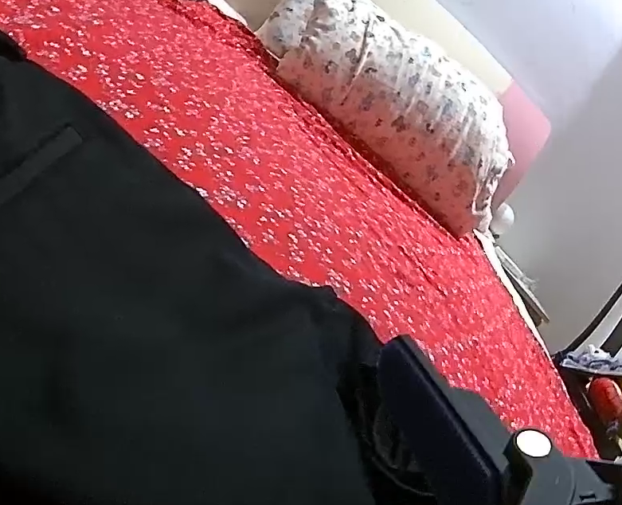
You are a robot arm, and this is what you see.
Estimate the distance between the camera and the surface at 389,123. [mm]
roughly 1198 millimetres

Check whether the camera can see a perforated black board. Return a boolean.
false

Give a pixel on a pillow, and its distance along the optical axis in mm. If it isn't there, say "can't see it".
404,91, 1188 millimetres

